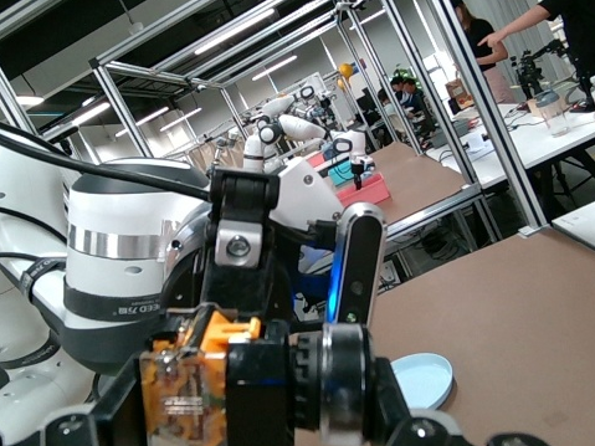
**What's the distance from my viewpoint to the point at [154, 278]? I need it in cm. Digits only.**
34.7

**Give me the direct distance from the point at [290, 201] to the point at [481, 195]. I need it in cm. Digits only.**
181.6

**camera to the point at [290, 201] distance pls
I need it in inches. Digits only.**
13.6

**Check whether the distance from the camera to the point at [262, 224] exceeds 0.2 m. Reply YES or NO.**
YES.

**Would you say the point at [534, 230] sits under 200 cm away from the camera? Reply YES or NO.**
YES.

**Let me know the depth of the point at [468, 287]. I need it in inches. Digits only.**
47.1

